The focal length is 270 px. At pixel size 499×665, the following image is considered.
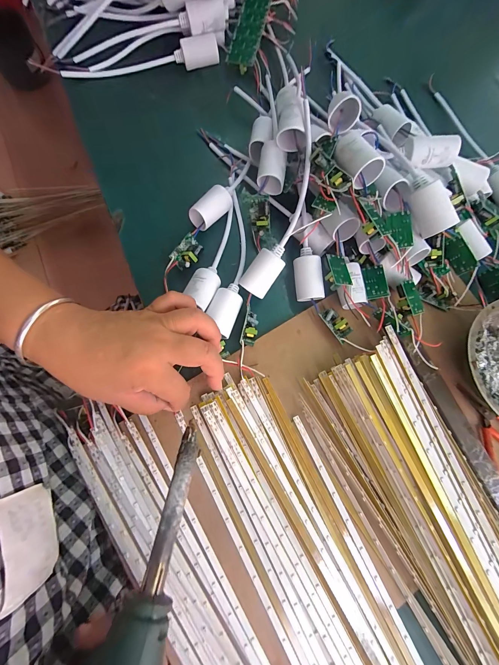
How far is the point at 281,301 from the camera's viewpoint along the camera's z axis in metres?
0.29

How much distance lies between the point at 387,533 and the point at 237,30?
0.59 meters

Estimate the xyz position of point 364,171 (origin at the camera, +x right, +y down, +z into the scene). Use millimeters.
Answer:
(103, -143, 240)

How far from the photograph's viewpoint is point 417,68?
494mm

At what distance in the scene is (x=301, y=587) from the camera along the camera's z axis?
0.22 metres

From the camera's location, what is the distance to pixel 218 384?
0.24 metres

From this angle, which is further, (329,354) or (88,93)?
(88,93)

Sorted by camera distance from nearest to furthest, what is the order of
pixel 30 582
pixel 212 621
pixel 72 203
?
1. pixel 30 582
2. pixel 212 621
3. pixel 72 203

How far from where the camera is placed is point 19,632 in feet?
0.49

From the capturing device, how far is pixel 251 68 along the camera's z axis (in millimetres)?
339

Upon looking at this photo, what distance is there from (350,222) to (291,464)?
0.23m

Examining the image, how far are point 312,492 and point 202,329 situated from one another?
0.17 metres

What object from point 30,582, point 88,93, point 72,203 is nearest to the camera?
point 30,582

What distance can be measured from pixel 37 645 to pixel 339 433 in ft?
0.80

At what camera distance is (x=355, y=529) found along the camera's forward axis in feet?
0.79

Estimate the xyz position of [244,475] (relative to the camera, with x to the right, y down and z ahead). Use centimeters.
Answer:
(-0.4, 12.5, 23.5)

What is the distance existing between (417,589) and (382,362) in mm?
198

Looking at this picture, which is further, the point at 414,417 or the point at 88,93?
the point at 88,93

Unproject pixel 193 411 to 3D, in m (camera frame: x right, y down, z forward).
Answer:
(-0.052, 0.074, 0.252)

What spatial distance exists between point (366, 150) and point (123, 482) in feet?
1.16

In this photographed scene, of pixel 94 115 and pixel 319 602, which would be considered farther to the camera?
pixel 94 115

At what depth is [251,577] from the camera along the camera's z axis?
0.23m

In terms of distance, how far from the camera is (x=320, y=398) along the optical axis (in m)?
0.26
